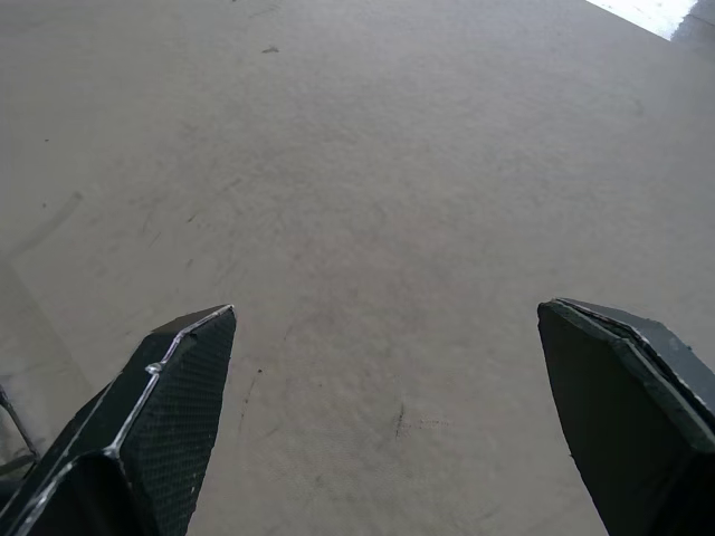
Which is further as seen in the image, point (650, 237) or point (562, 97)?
point (562, 97)

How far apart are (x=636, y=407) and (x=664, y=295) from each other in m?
0.119

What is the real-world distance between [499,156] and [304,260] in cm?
10.1

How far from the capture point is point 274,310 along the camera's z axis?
0.161m

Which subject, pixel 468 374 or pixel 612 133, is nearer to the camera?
pixel 468 374

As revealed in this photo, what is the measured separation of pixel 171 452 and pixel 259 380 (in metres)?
0.079

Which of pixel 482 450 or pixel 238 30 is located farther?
pixel 238 30

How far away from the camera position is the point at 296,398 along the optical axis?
14.4 cm

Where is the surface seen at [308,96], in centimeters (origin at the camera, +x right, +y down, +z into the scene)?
(-2.1, -8.7, 22.2)

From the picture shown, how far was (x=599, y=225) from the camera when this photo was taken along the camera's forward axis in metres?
0.177

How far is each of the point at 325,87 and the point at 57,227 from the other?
14.0 cm

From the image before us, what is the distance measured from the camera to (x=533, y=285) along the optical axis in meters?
0.164

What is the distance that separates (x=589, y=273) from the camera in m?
0.165

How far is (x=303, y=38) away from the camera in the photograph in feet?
0.811

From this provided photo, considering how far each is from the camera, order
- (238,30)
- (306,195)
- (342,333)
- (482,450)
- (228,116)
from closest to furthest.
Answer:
(482,450)
(342,333)
(306,195)
(228,116)
(238,30)

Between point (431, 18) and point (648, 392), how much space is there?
0.253m

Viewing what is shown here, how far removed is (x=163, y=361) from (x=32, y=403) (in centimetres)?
10.7

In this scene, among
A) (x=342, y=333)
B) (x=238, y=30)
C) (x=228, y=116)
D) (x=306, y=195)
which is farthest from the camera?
(x=238, y=30)

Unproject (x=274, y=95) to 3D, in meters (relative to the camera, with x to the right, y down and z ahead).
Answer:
(-0.039, -0.088, 0.222)

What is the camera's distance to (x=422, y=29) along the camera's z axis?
24.9 cm

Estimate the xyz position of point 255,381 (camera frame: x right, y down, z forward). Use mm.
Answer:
(-32, 38, 147)

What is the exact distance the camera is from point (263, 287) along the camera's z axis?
0.166m

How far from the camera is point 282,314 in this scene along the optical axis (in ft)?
0.525
